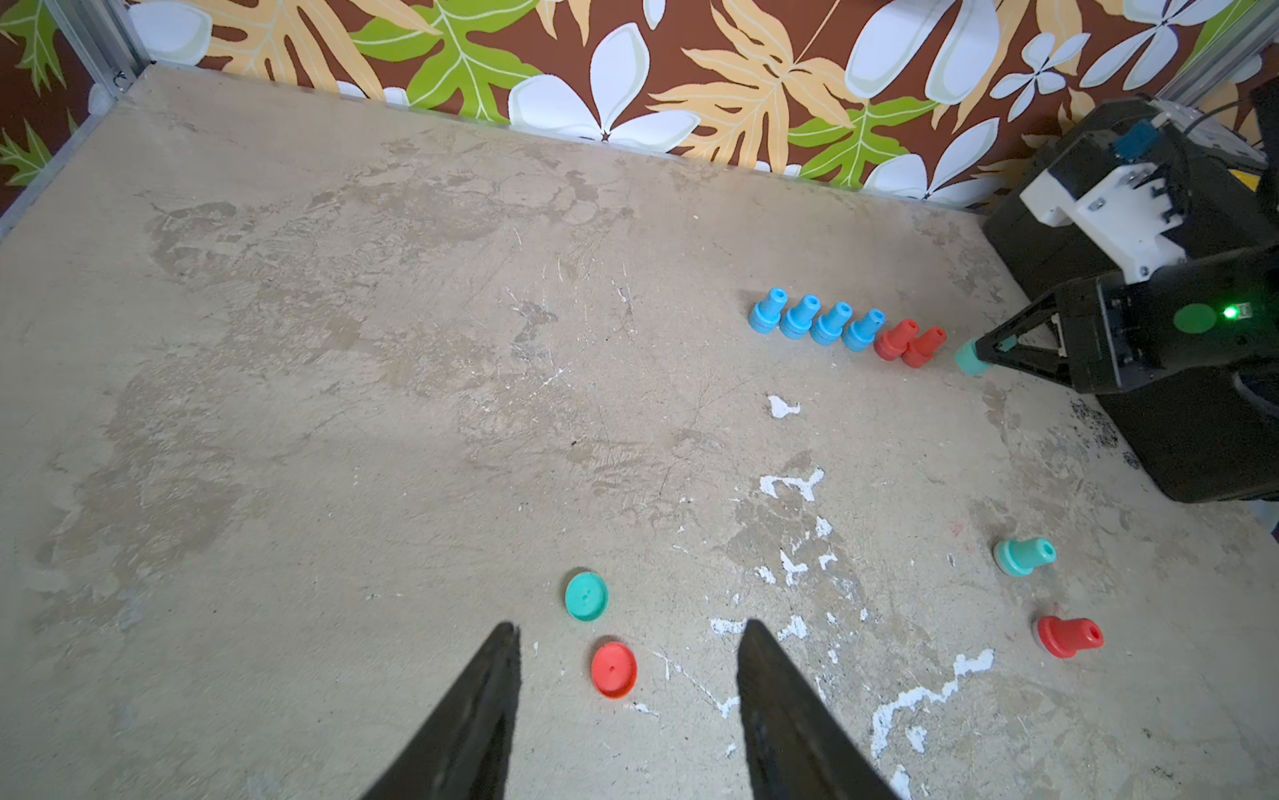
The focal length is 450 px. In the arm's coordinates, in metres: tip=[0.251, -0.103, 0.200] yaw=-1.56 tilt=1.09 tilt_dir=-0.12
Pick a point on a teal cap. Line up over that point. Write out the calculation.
Teal cap: pixel (588, 590)
Spot straight below the gripper: (548, 692)
Error right in the picture ~ 0.019 m
Error up in the picture ~ 0.050 m
Picture right, in the arm's axes = (cos(yaw), sin(yaw)) = (cos(-1.56), sin(-1.56)) = (0.011, -1.000)
Picture up, in the arm's axes = (-sin(yaw), cos(yaw)) = (1.000, 0.011)
Move = error right * picture right + error up * picture up = 0.019 * (0.011, -1.000) + 0.050 * (1.000, 0.011) = (0.050, -0.018) m
New position = tip + move = (0.251, -0.103) + (0.050, -0.018) = (0.301, -0.121) m
Length of the move = sqrt(0.050**2 + (-0.018)**2) = 0.053 m
Already lined up (within 0.02 m)? 0.053 >= 0.02, so no
